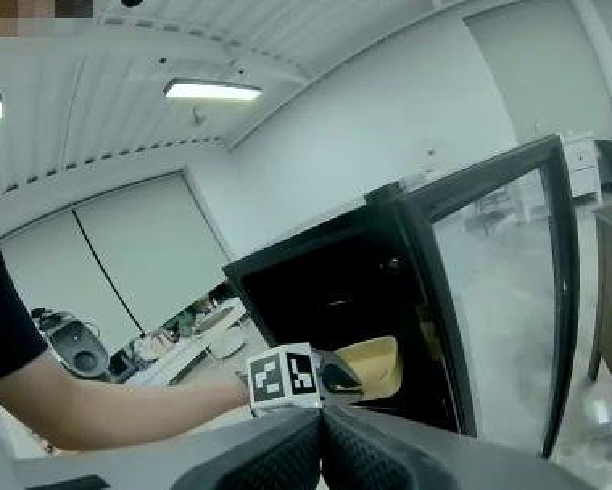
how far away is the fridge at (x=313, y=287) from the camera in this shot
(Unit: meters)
0.510 meters

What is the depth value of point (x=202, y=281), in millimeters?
3521 millimeters

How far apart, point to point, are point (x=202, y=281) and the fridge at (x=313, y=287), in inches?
134.9 inches

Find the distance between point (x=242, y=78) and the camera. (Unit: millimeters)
2890 millimeters

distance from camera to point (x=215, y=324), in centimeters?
295.6 centimeters

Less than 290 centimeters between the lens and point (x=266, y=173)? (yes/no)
No

